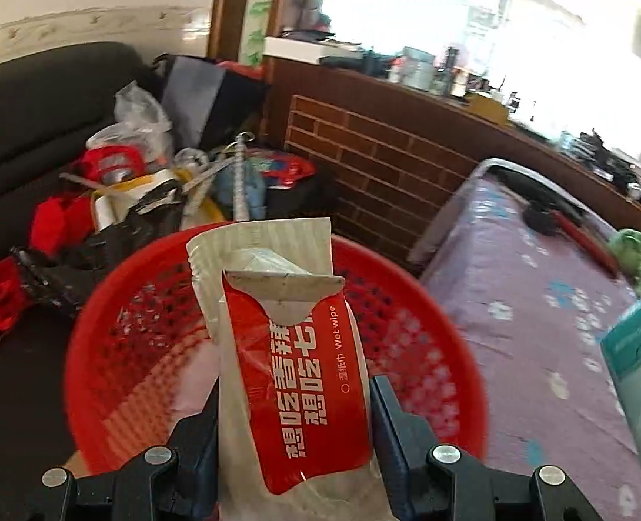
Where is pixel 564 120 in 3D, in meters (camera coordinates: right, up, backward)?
(0.623, 0.372, -0.721)

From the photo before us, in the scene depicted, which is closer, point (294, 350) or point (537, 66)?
point (294, 350)

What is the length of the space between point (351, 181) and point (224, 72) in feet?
1.56

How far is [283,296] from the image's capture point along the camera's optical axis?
0.10 metres

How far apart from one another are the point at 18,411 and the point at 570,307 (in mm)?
779

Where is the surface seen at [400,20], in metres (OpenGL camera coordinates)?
(0.255, 0.754, -0.928)

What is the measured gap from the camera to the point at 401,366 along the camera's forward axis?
0.723 feet

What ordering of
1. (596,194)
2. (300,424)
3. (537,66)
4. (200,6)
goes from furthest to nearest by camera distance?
(200,6)
(537,66)
(596,194)
(300,424)

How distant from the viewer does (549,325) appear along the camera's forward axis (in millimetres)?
286

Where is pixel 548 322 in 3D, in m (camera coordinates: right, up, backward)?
(0.215, -0.053, -0.288)

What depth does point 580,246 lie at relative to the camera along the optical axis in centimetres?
47.3

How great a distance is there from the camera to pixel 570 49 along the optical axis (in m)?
0.71

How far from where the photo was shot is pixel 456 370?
18.8cm

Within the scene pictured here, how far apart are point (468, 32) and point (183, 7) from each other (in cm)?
104.5

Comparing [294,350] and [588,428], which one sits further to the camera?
[588,428]

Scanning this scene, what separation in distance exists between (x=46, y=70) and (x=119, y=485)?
104.0cm

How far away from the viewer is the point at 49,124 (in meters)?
0.67

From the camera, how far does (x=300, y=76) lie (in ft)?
3.21

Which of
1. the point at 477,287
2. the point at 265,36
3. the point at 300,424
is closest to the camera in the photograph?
the point at 300,424

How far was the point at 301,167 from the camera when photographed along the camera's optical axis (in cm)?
96.0

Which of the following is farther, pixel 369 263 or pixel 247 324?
pixel 369 263
